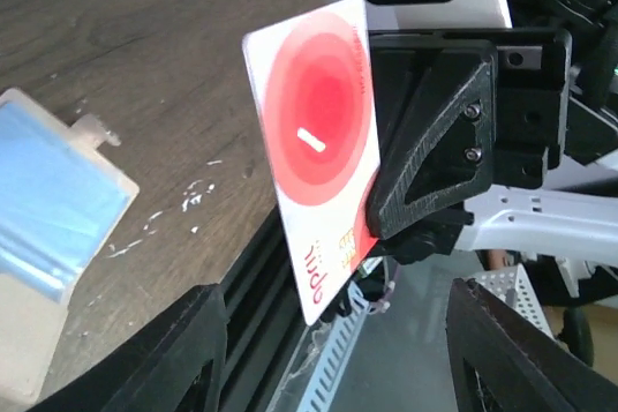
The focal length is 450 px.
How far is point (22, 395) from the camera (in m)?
0.220
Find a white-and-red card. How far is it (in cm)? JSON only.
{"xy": [308, 62], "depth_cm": 11.7}
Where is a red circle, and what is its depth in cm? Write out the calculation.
Position in the image: (318, 105)
Opposite edges: (299, 202), (336, 15)
Span in pixels = sqrt((336 - 299)**2 + (202 - 15)**2) = 191 px
True span ~ 5.2 cm
Distance from the camera = focal length * true span / span in pixels = 450 * 5.2 / 191 = 12.3 cm
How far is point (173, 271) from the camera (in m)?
0.339
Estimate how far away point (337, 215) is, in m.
0.137
